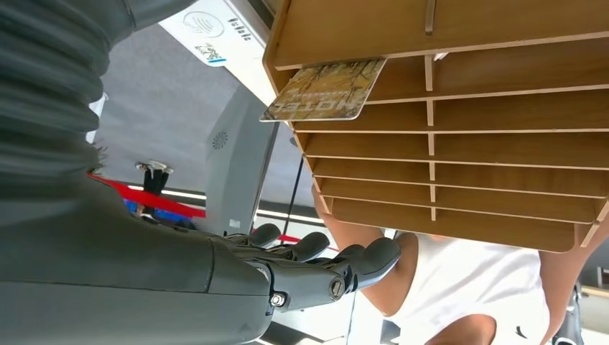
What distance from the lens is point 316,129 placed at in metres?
0.241

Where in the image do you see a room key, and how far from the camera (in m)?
(327, 90), 0.168 m

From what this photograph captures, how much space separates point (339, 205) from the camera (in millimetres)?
310

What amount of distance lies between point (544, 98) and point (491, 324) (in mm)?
663

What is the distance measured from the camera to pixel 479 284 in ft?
2.115

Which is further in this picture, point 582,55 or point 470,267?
point 470,267

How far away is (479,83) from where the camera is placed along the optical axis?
170 millimetres

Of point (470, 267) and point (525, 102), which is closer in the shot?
point (525, 102)

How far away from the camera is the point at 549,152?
0.186 meters

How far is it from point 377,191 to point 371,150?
4.5 centimetres

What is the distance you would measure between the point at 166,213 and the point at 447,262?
3.735 feet

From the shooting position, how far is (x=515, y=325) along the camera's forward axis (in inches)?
26.13

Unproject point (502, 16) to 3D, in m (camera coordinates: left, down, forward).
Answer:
(-0.097, -0.078, 0.149)

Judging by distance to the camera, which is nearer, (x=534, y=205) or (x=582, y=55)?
(x=582, y=55)

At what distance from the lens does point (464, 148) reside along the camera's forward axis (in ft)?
0.687

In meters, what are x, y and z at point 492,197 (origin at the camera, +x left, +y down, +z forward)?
(-0.143, 0.016, 0.232)

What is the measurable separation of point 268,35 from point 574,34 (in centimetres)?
19.6

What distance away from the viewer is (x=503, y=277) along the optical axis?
652 millimetres
